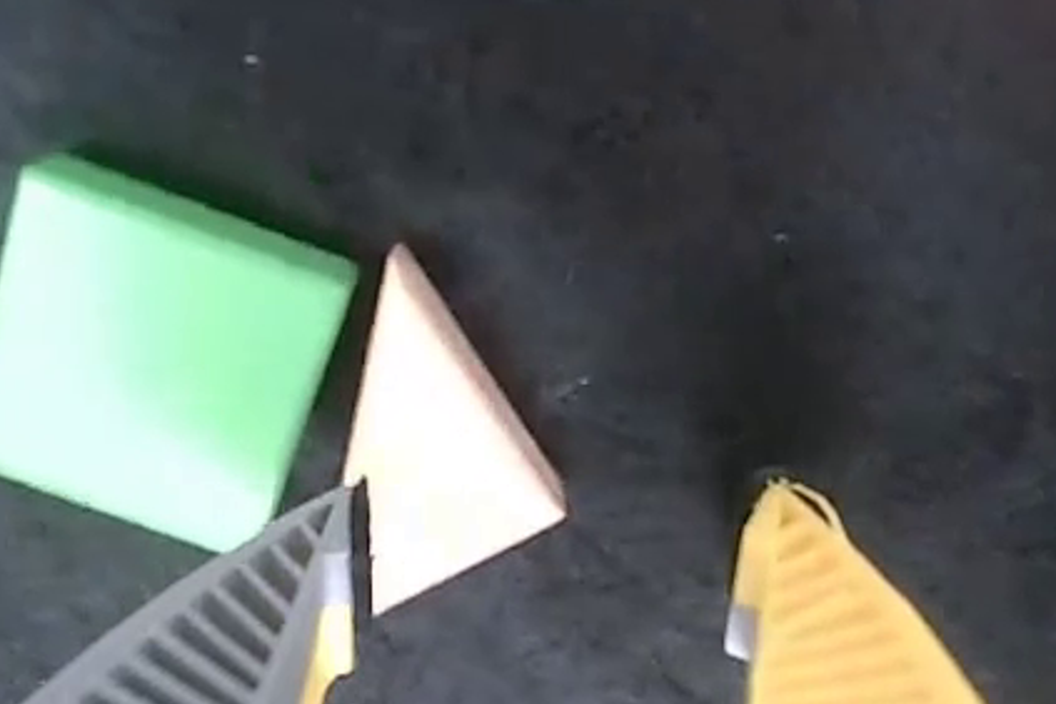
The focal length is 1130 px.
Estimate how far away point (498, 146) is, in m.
0.115
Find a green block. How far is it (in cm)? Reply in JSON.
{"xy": [158, 333], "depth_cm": 11.8}
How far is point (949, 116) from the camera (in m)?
0.111
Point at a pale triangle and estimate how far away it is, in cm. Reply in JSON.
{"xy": [463, 488], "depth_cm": 12.5}
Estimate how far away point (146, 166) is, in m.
0.119
